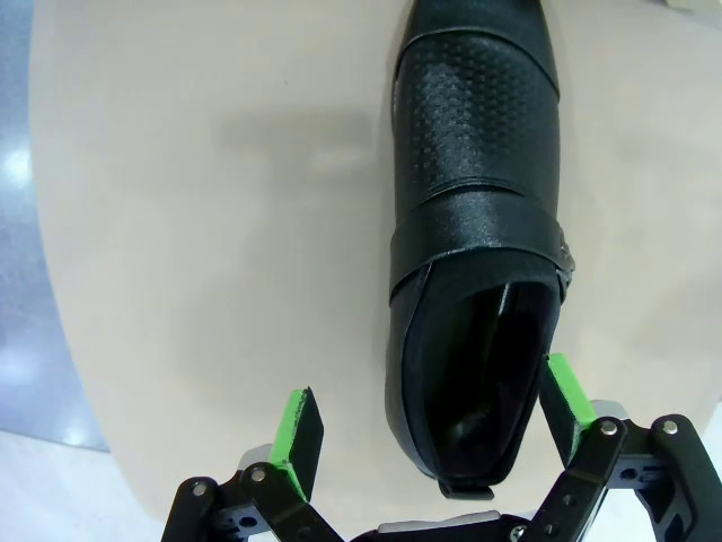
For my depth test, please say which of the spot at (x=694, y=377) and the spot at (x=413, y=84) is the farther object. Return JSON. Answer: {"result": "spot at (x=694, y=377)"}
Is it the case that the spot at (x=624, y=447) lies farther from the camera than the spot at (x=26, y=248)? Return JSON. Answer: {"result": false}
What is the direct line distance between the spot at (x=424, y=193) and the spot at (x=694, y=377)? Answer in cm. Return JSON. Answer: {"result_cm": 35.5}
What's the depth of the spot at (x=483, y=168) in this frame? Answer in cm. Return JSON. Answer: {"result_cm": 14.3}
